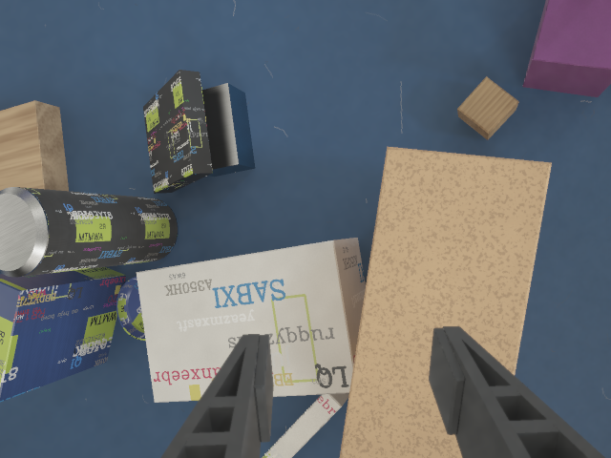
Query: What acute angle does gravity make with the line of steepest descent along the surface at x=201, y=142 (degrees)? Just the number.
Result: 34
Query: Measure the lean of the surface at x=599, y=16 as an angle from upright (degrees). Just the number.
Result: 90
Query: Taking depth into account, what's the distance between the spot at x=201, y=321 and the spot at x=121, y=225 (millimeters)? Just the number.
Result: 87
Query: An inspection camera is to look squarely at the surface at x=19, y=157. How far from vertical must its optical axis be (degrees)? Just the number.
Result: 0
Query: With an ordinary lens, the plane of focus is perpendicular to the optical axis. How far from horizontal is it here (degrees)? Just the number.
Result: 20
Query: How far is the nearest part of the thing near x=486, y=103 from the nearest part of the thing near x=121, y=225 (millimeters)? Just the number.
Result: 230
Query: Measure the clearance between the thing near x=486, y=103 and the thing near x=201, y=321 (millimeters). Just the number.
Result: 106
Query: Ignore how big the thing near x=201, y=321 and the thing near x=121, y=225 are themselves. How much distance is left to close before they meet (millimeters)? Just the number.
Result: 17
